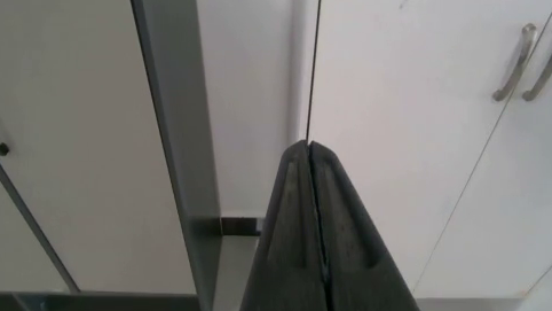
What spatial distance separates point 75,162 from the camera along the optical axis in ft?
1.621

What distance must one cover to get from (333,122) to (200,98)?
0.971ft

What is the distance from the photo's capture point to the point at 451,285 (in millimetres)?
680

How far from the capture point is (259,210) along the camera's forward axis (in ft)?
2.990

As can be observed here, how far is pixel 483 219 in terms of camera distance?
1.880 feet

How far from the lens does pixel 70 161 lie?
19.39 inches

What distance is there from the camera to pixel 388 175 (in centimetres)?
51.6

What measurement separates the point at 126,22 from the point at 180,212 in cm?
27.9

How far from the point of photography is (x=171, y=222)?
56.6 centimetres

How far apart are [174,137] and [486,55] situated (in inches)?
15.28

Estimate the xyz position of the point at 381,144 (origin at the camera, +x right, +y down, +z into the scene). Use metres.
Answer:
(0.137, -0.015, 0.485)

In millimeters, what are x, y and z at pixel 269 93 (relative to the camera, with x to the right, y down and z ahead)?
(-12, -119, 727)

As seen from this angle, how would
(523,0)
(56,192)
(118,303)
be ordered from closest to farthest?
(523,0)
(56,192)
(118,303)

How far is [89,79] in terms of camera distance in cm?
42.5

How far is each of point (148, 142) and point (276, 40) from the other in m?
0.314

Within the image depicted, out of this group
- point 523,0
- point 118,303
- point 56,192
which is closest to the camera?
point 523,0

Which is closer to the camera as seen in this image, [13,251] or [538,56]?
[538,56]

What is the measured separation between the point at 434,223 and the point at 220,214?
0.513 metres

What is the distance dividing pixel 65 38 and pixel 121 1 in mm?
76

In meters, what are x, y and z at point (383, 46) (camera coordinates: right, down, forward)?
(0.117, -0.118, 0.411)

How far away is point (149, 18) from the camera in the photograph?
1.318ft

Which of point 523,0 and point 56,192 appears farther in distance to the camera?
point 56,192
